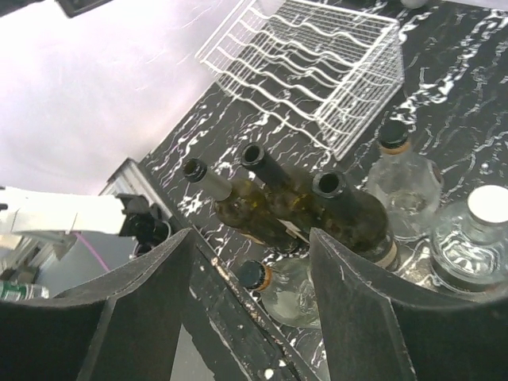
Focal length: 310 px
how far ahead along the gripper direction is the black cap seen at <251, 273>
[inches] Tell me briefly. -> Roughly 2.4 in.
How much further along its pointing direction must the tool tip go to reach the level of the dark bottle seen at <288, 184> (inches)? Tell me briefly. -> 6.6 in in the pointing direction.
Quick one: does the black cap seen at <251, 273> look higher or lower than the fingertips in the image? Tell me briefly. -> In the image, the black cap seen at <251, 273> appears lower than the fingertips.
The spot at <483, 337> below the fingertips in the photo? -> Yes.
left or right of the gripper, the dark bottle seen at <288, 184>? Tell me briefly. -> I'd say right.
